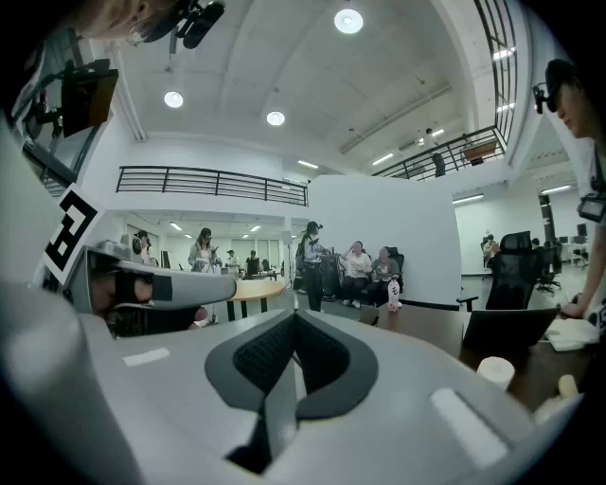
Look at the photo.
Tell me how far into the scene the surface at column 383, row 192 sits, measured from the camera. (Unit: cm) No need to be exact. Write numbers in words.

Two hundred sixty-three centimetres.

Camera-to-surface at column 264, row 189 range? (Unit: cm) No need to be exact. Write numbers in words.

Four hundred thirty-five centimetres.

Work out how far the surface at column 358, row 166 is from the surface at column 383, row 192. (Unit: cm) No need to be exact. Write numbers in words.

Four hundred sixty-five centimetres.

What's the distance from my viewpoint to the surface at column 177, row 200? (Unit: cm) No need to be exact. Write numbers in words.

Two hundred ninety-eight centimetres.

